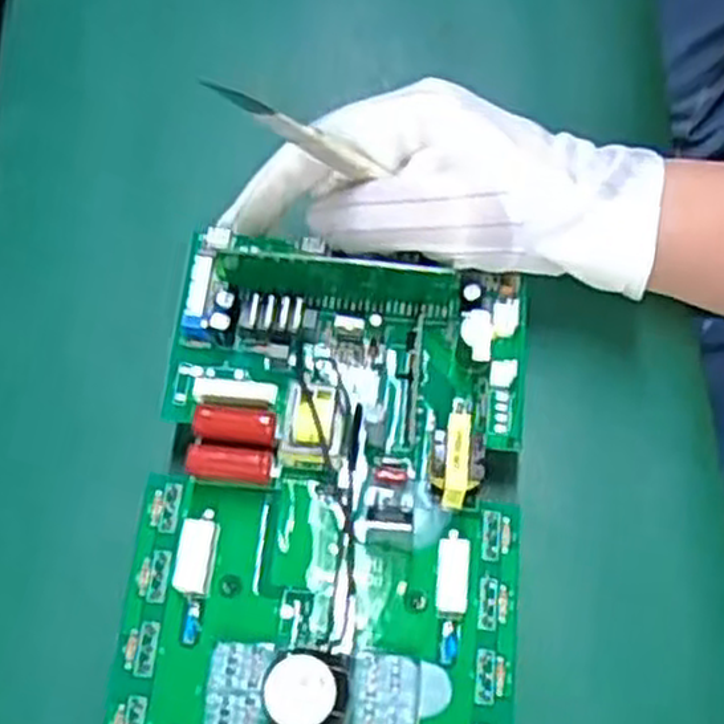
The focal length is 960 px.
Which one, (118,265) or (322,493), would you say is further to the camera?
(118,265)

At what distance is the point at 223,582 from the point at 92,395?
0.328ft

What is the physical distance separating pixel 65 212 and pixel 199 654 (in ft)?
0.623

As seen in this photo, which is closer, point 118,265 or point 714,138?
point 118,265

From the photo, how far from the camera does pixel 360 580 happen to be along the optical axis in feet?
1.019

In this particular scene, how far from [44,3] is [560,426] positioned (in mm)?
296

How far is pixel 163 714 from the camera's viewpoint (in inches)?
11.68

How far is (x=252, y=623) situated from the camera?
1.009 feet

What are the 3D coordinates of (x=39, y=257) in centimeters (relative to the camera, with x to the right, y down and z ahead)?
(-12.7, -4.1, 38.7)

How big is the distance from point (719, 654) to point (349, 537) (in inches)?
5.54

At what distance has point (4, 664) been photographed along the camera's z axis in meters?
0.335

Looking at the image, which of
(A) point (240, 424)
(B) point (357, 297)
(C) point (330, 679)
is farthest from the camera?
(B) point (357, 297)

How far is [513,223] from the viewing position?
32.6 centimetres

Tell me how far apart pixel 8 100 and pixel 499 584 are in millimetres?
284

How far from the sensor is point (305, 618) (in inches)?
12.08

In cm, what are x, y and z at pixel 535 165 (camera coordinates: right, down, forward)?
(6.0, -6.8, 33.2)

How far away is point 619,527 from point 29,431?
223 millimetres

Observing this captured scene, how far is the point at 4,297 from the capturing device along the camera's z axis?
0.380 metres

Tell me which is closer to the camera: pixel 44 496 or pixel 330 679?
pixel 330 679

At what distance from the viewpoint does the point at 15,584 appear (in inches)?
13.62

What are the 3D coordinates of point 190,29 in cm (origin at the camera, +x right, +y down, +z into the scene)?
(-7.4, -14.3, 42.5)

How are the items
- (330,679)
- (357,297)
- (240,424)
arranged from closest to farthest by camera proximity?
(330,679) < (240,424) < (357,297)

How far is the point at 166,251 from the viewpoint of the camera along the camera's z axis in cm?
38.0
